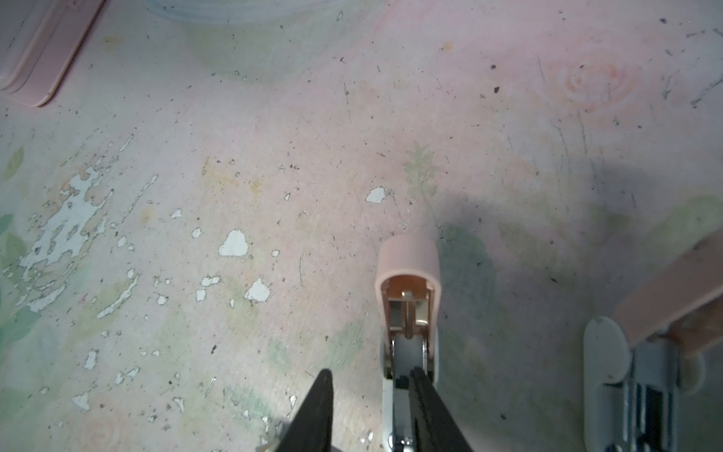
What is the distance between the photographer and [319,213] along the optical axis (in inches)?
6.50

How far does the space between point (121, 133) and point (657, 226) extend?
36.7 centimetres

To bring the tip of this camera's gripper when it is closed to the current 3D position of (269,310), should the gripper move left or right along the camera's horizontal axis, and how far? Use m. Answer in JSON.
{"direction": "left", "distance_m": 0.061}

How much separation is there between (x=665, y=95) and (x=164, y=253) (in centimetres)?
32.4

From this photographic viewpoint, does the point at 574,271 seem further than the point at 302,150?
No

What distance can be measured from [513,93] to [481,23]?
0.054m

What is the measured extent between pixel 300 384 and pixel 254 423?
0.115ft

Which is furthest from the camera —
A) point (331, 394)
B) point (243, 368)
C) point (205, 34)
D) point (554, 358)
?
point (205, 34)

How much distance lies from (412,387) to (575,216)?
0.126 meters

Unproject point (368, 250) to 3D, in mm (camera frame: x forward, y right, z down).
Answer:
(155, 1, 8)

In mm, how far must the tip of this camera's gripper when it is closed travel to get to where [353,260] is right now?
72

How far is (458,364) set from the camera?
13.5cm

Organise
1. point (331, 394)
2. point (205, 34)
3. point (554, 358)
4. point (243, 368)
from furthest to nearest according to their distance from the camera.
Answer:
point (205, 34)
point (243, 368)
point (554, 358)
point (331, 394)

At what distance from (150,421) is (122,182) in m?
0.163

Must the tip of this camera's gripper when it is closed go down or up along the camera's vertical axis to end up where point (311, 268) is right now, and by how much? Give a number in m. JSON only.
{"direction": "up", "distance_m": 0.032}

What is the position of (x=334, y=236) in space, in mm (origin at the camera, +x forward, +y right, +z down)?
(161, -21, 0)

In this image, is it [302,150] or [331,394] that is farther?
[302,150]

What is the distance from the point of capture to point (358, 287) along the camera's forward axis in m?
0.152

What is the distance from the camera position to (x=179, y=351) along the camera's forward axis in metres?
0.166

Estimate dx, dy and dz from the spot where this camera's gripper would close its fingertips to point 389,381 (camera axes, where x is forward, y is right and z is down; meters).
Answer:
(0.000, 0.009, 0.000)

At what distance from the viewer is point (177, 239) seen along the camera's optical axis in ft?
0.594

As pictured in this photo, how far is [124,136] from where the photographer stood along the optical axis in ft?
0.681

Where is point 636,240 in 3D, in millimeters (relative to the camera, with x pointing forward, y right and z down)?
(131, 139, 2)

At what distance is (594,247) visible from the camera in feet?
0.440

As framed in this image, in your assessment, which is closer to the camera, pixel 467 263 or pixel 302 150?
pixel 467 263

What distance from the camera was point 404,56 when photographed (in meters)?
0.175

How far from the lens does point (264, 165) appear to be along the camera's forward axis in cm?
17.9
